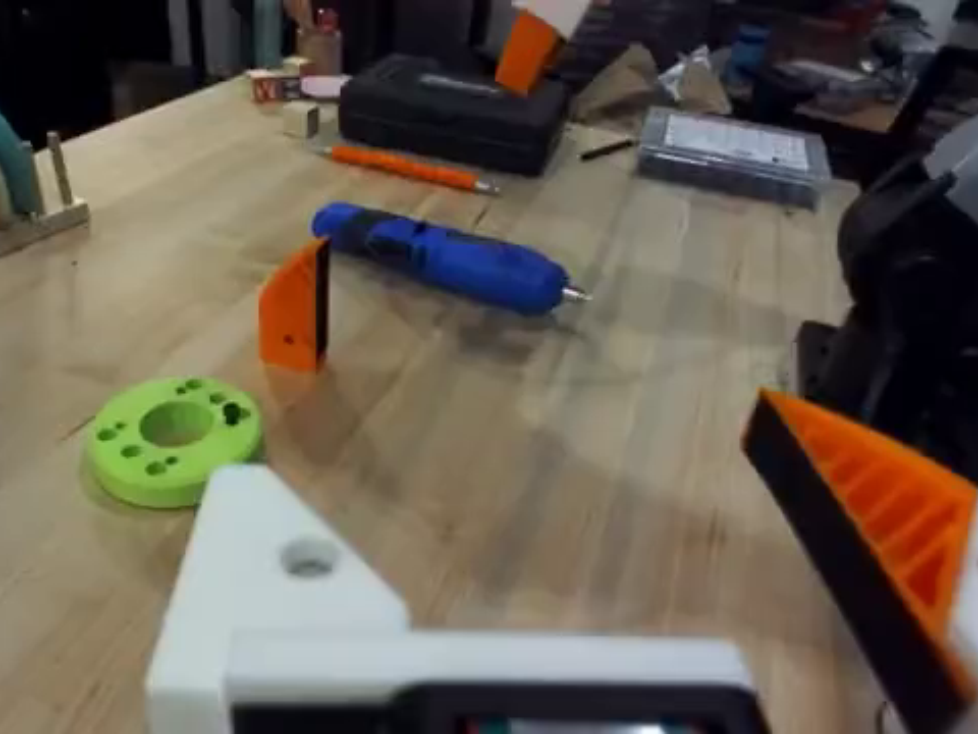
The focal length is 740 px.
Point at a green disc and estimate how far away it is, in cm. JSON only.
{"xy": [176, 429], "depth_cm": 41.1}
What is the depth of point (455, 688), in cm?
9.6
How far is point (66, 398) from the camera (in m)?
0.430
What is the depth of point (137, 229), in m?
0.607
